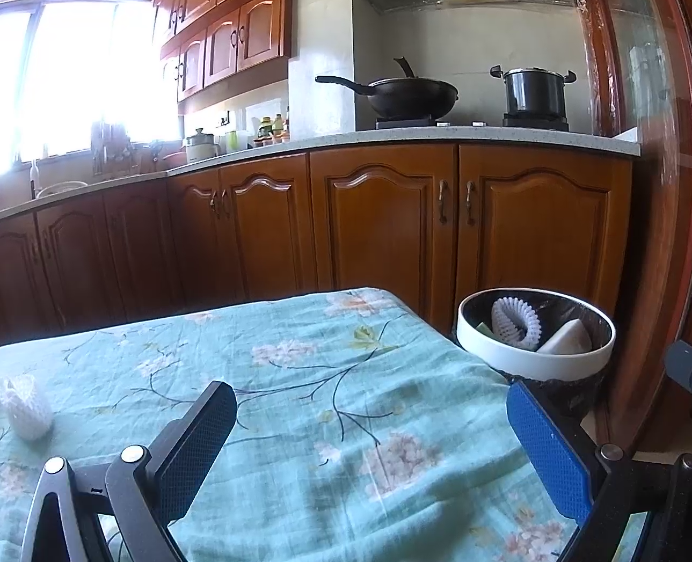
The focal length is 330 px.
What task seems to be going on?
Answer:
Possibly throwing away foam fruit netting
Which one is farther, camera-wise: the floral tablecloth seen at (x=313, y=404) or the wok seen at (x=409, y=95)? Tell me briefly.
Answer:
My answer is the wok.
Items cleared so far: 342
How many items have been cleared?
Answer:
So far, 342 items have been cleared.
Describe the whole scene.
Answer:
A gripper with two blue-padded jaws is held over a light blue floral cloth in a kitchen. Brown wooden cabinets line the back under a counter that holds cookware. A white-rimmed bin with a dark liner stands to the right of the cloth.
What is the depth value of pixel (x=254, y=486)? Give it in cm. Tell me briefly.
Answer:
Approximately 19.0 centimeters.
Distance of the pot seen at (x=533, y=93) from the lens? Give it in cm. Tell me briefly.
Answer:
Roughly 77.2 centimeters from the viewpoint.
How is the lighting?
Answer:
Bright daylight from the window at the left washes out that corner, while the cabinets below it look dim.
